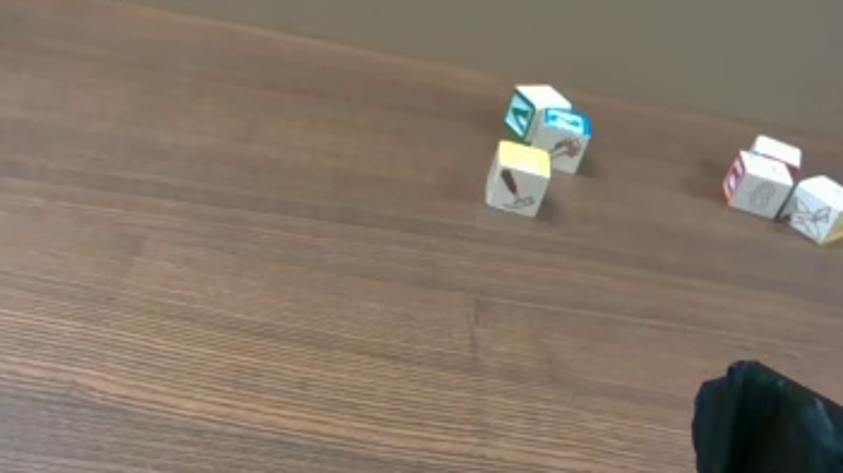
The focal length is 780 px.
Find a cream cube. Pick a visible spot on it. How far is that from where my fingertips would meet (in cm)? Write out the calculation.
Where the fingertips would meet: pixel (334, 405), depth ~ 9.5 cm
Cream cube: pixel (519, 166), depth ~ 45.3 cm
Forward = object depth - fingertip depth = 45.3 - 9.5 = 35.8 cm
Right of the fingertips ~ 10.4 cm
Down from the fingertips ~ -1.2 cm
Total distance = sqrt(forward**2 + right**2 + down**2) = sqrt(35.8**2 + 10.4**2 + (-1.2)**2) = 37.3 cm
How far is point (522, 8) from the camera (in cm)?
61.5
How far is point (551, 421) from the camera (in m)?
0.330
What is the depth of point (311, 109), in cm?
53.0
